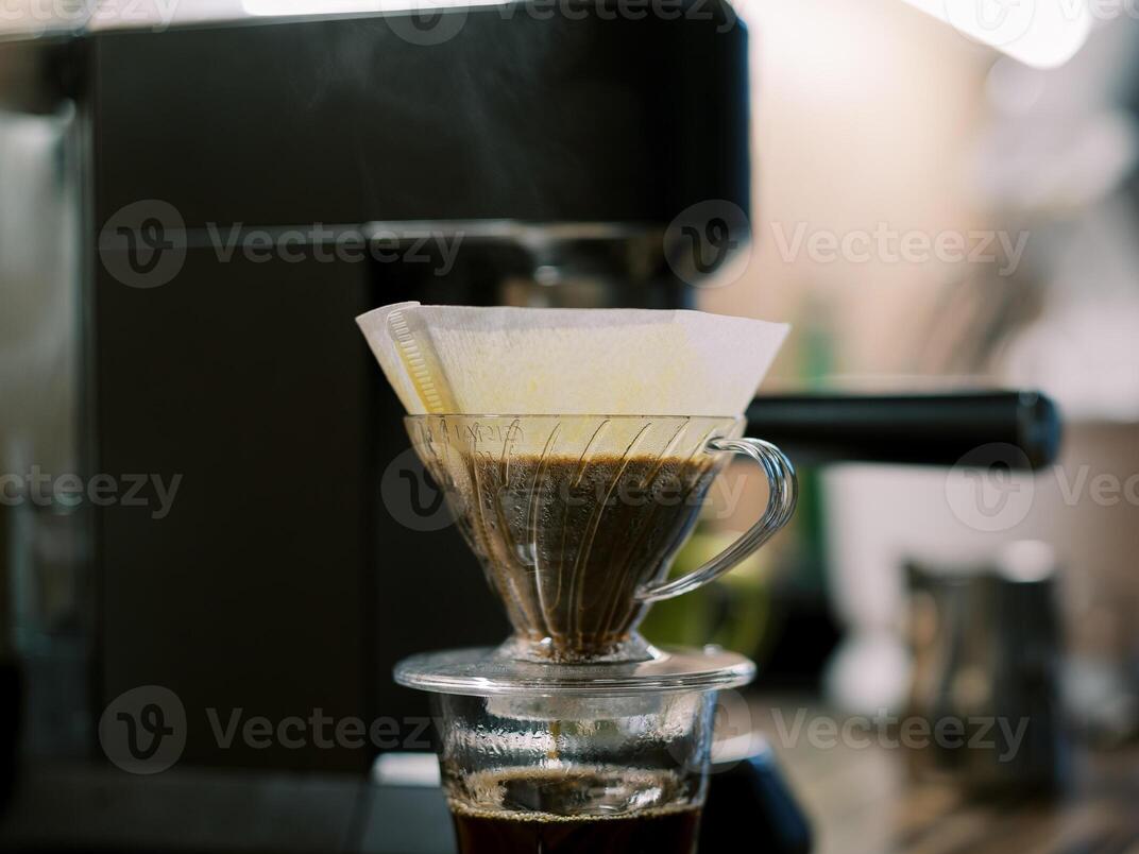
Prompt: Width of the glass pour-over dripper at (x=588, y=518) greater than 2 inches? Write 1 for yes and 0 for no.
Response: 1

